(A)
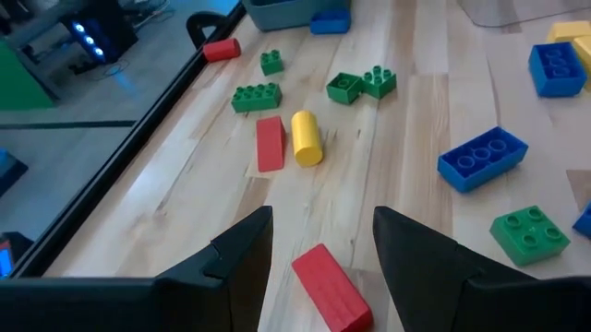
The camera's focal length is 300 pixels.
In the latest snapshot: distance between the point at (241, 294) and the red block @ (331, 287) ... 6.2 in
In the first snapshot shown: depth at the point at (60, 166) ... 83.4 in
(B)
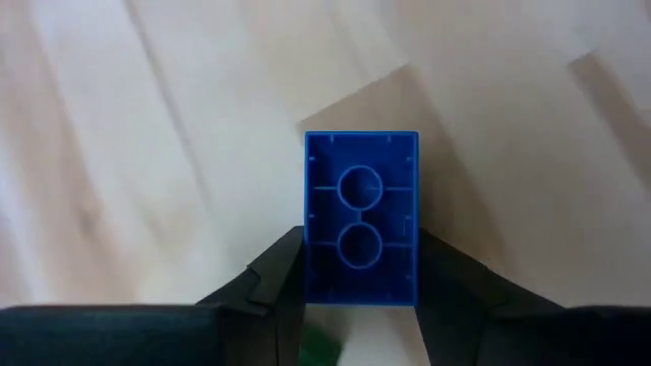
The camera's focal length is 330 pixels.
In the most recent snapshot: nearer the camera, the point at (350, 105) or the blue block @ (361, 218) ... the blue block @ (361, 218)
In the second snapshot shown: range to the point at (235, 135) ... 5.0 in
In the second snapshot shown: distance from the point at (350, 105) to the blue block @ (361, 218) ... 1.9 in
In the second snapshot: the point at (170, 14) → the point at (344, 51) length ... 3.0 in
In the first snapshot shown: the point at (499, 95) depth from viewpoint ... 12.6 in
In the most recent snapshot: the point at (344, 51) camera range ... 4.8 in
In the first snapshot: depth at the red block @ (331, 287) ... 8.2 in
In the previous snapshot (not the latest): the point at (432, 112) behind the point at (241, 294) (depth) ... 10.4 in
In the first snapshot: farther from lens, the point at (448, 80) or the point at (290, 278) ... the point at (448, 80)
